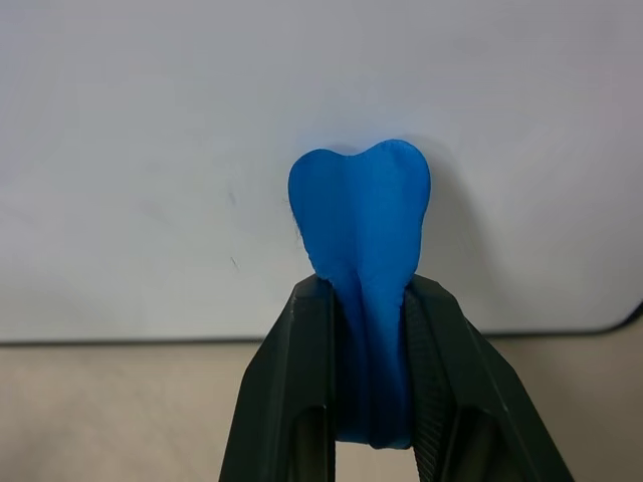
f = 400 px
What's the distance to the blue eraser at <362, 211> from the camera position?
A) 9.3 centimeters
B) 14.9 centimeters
A
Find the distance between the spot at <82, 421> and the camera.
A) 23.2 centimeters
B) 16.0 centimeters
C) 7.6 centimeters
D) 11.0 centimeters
B
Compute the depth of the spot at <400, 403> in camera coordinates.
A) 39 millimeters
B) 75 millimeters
B
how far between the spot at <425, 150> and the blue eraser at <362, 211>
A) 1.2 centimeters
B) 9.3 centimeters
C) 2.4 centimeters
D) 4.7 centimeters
C
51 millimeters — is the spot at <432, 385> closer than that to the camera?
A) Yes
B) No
B
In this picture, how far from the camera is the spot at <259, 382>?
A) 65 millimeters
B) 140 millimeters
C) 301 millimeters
A
